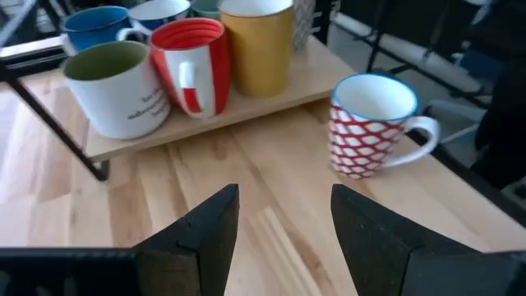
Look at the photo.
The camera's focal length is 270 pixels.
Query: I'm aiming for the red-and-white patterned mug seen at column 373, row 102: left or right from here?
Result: Right.
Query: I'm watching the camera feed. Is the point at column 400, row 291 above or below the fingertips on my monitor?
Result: Below.
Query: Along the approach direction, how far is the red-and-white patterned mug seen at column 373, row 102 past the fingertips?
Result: 8.8 in.
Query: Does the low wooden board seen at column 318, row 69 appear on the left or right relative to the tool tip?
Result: Right.
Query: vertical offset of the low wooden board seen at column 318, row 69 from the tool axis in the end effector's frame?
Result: 1.2 in up.
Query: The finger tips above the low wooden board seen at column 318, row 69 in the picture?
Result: No.
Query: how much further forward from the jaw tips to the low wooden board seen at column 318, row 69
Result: 14.1 in.
